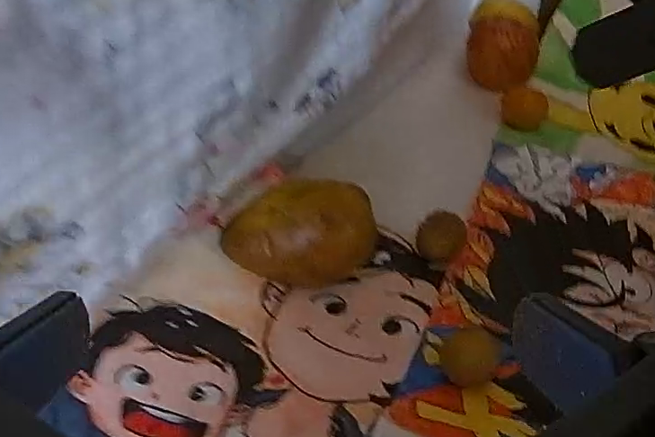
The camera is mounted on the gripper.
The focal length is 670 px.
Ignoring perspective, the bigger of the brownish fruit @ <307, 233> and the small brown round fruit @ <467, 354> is the brownish fruit.
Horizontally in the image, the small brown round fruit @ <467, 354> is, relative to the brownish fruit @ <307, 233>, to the right.
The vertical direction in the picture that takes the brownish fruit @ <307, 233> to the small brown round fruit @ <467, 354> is down.
